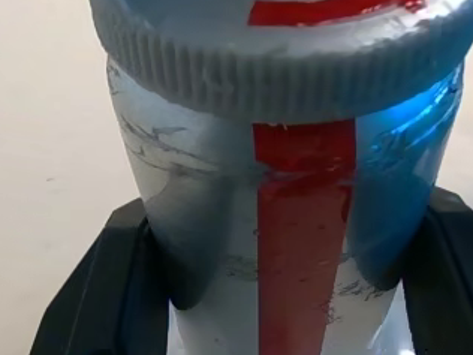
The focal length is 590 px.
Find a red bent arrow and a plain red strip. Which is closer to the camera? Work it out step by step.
Red bent arrow: pixel (336, 2), depth ≈ 6.4 cm
Plain red strip: pixel (301, 273), depth ≈ 8.9 cm
Depths: 6.4 < 8.9
Closer to the camera: red bent arrow
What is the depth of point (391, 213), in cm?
8.5
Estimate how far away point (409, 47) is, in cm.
6.2
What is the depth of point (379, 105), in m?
0.066
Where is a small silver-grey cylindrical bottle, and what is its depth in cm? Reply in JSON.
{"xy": [210, 288], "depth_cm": 9.7}
